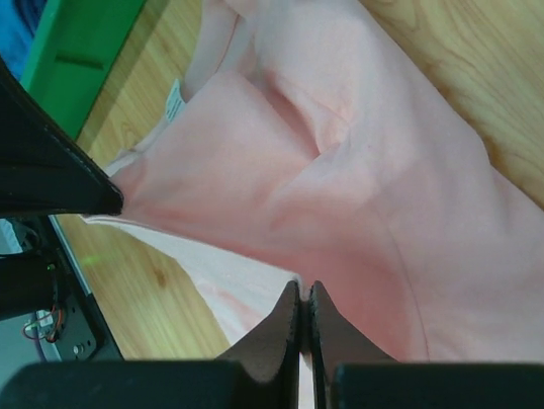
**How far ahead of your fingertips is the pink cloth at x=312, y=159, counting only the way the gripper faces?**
8.5 centimeters

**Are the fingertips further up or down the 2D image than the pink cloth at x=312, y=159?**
down

